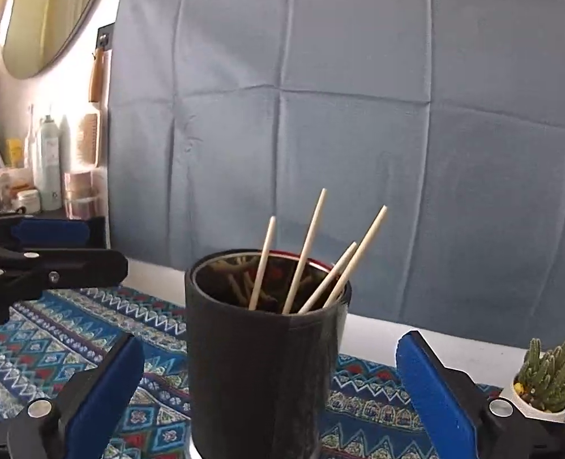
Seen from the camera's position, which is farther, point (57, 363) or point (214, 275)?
point (57, 363)

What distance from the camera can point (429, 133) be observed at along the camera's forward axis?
40.0 centimetres

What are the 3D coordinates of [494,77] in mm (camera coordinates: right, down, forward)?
(269, -193, 350)

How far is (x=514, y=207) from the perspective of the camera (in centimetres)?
37.3

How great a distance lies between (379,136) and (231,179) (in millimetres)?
230

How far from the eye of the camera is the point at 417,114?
40.1cm

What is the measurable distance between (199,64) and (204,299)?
45.4cm

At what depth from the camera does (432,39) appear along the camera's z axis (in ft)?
1.22

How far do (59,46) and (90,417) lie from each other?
88.4 cm

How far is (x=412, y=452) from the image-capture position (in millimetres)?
252

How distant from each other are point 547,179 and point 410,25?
263 mm

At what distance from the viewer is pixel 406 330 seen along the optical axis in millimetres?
464

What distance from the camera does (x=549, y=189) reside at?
1.140ft

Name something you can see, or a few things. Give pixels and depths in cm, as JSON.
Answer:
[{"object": "white pot", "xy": [544, 387], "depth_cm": 21.2}]

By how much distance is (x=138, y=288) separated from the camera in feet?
2.16

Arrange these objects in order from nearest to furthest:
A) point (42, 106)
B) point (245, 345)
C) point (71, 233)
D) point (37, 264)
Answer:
point (37, 264) → point (245, 345) → point (71, 233) → point (42, 106)

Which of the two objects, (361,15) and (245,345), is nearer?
(245,345)

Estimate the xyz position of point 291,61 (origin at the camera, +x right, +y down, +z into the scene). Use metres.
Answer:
(0.014, -0.235, 0.450)
